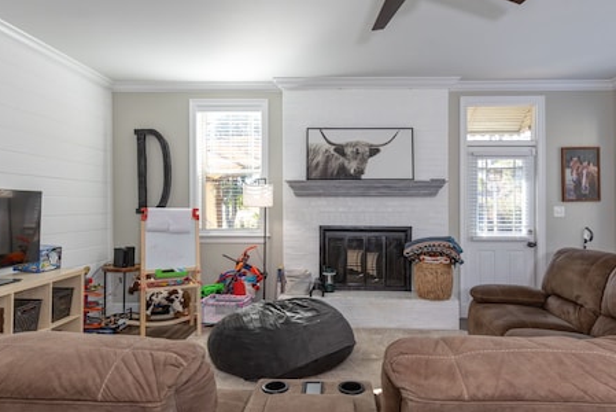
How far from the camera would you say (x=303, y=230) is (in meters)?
4.45

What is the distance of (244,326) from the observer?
9.30 ft

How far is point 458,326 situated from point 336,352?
5.64ft

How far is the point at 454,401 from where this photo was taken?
0.74 meters

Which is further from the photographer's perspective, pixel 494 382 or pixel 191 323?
pixel 191 323

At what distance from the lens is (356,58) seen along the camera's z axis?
369cm

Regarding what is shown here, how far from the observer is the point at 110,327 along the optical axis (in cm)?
386

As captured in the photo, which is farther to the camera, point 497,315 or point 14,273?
point 14,273

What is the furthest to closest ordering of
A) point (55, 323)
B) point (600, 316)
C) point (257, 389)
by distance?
point (55, 323), point (600, 316), point (257, 389)

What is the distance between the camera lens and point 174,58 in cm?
377

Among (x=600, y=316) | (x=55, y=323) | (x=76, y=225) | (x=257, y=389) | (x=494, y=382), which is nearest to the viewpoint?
(x=494, y=382)

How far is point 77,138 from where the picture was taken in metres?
4.11

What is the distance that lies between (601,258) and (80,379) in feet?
10.1

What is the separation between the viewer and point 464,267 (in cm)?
437

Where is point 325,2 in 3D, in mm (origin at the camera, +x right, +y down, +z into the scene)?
(126, -1362, 2671)

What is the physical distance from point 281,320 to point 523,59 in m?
3.19

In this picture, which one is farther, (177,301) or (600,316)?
(177,301)

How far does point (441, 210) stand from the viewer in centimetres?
432

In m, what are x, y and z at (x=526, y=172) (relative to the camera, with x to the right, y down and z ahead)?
(2.42, -0.37, 4.29)

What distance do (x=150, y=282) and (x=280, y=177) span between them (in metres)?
1.72

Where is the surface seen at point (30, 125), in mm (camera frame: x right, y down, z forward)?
(-2322, -676, 3513)

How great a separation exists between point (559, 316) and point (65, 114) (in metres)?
4.56

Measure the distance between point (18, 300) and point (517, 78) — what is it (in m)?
5.00
